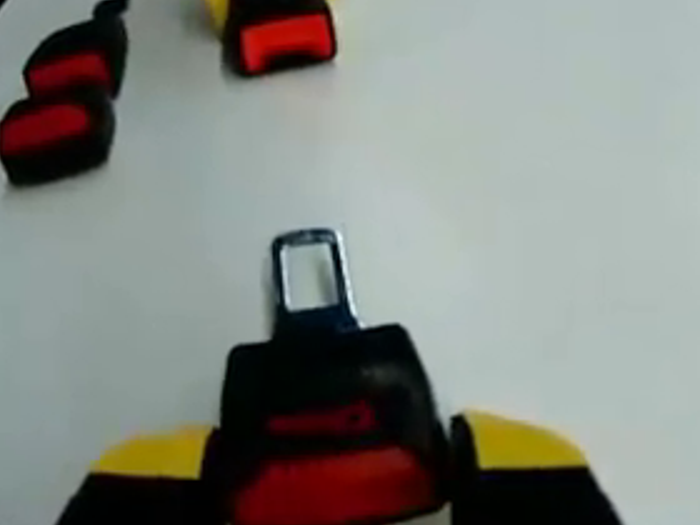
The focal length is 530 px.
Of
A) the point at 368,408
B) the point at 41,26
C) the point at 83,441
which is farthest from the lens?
the point at 41,26

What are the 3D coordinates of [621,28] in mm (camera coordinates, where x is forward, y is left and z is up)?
(270, -169, 136)

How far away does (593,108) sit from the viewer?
0.218 metres

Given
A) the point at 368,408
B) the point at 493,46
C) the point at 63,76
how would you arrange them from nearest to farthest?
the point at 368,408 → the point at 63,76 → the point at 493,46

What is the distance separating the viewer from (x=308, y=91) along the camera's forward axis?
0.236 m

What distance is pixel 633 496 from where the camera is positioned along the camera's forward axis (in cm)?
11.6

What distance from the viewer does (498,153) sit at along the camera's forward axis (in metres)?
0.201

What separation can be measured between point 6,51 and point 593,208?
0.386 metres

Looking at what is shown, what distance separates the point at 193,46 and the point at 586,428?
0.269 metres

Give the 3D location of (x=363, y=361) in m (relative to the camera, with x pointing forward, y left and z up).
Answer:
(0.121, -0.003, -0.023)

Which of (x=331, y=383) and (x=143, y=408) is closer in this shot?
(x=331, y=383)

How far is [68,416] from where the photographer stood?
138 millimetres

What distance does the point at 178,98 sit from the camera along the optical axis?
0.239 m

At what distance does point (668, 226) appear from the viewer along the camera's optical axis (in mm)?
172

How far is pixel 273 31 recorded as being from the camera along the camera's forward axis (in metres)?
0.226

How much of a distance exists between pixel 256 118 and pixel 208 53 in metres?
0.075

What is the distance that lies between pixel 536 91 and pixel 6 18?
1.403 ft

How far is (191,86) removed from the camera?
245 millimetres

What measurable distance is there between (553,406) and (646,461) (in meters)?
0.032

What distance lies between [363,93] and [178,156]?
0.288 feet

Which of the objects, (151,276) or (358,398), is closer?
(358,398)

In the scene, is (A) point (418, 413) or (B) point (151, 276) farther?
(B) point (151, 276)

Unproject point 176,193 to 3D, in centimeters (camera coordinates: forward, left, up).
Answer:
(19.5, 6.7, 2.6)
